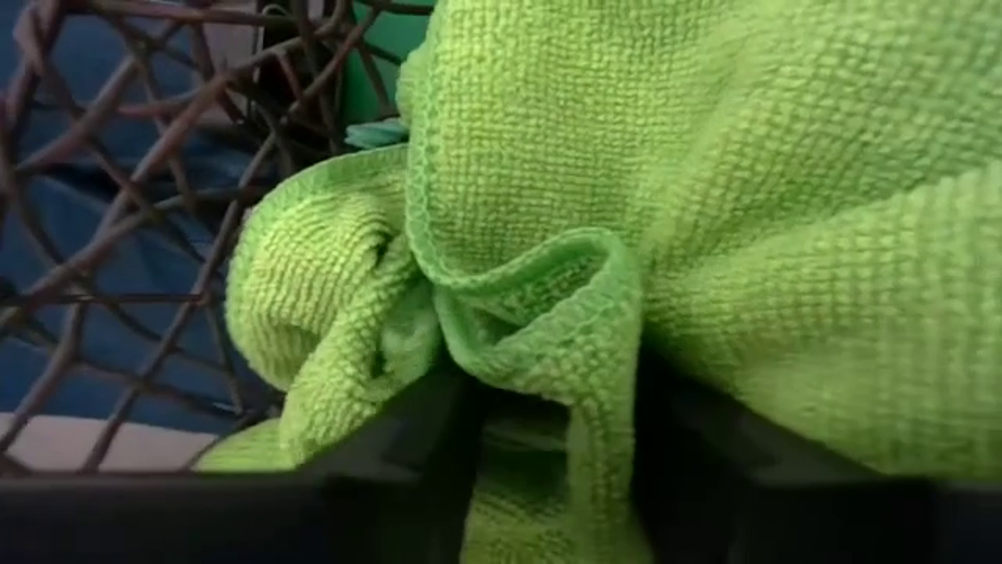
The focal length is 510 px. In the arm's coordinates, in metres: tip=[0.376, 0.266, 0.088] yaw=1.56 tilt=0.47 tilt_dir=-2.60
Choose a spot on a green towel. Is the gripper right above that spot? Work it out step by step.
Green towel: at (540, 336)
Spot straight below the gripper: (547, 367)
Offset right in the image ≈ 0.005 m
Offset up in the image ≈ 0.009 m
Image right, in the arm's axes = (cos(yaw), sin(yaw)) = (cos(1.56), sin(1.56)) = (0.011, 1.000)
Image up, in the arm's axes = (-sin(yaw), cos(yaw)) = (-1.000, 0.011)
Move = offset right * image right + offset up * image up = 0.005 * (0.011, 1.000) + 0.009 * (-1.000, 0.011) = (-0.009, 0.005) m
New position = tip + move = (0.376, 0.266) + (-0.009, 0.005) = (0.367, 0.271) m
Distance to move = sqrt((-0.009)^2 + 0.005^2) = 0.010 m
Lined up (within 0.02 m)? 0.010 < 0.02, so yes
